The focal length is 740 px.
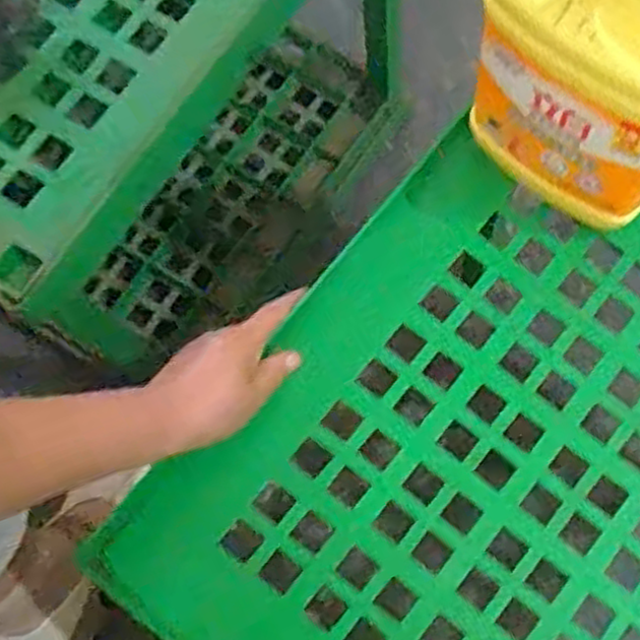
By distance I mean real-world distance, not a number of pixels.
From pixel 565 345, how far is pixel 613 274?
0.067m

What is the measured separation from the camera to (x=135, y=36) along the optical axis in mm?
627

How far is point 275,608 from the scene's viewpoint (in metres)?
0.500

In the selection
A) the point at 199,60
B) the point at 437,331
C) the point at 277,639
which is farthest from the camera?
the point at 199,60

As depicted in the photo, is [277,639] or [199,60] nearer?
[277,639]

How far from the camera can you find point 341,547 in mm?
508

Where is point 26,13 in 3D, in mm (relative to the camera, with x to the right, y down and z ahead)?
(-209, -219, 619)

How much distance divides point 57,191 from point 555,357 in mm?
394

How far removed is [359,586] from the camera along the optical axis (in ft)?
1.628

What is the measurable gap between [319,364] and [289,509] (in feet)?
0.352

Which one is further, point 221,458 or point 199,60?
point 199,60

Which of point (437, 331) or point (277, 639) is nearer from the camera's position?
point (277, 639)

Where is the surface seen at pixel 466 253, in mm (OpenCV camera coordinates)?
(115, -49, 566)

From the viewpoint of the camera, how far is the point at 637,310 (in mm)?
542

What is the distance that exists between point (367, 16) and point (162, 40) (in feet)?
1.119

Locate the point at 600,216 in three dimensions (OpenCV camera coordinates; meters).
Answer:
(0.204, -0.073, 0.524)

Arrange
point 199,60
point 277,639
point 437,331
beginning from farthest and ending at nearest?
1. point 199,60
2. point 437,331
3. point 277,639

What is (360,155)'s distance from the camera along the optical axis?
3.128 feet

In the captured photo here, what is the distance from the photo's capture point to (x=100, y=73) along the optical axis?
631 millimetres

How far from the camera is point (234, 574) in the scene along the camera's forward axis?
50.9cm

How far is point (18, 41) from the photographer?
62.6cm

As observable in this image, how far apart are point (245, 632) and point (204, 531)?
75mm
